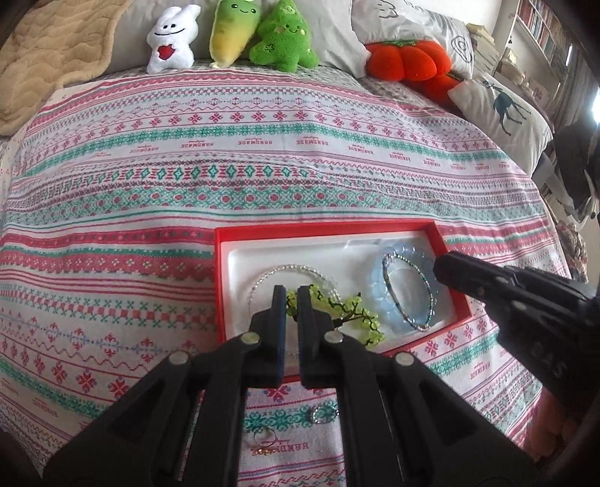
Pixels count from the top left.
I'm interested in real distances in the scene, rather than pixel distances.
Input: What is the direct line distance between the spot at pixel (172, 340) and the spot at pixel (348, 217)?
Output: ~181 mm.
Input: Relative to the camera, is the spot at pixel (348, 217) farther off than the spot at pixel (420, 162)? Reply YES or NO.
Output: NO.
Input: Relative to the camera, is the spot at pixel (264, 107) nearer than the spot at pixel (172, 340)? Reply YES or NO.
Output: NO.
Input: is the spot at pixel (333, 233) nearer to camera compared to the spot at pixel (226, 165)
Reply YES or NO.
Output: YES.
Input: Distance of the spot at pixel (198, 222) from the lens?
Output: ~181 mm.
